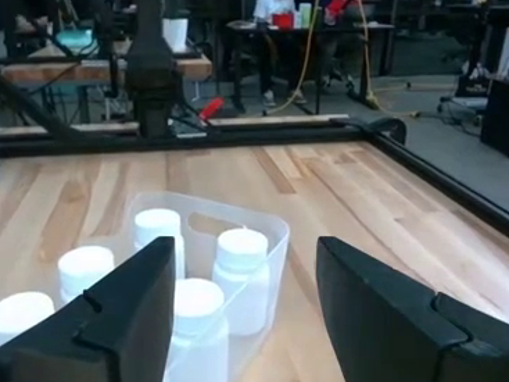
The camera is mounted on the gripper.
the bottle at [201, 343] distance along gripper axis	10.5 cm.
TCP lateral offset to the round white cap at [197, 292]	Left 2.0 cm.
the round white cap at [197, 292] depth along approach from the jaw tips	13.4 cm.
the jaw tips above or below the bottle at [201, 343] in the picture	Above.
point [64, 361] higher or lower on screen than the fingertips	Lower.
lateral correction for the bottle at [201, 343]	Left.
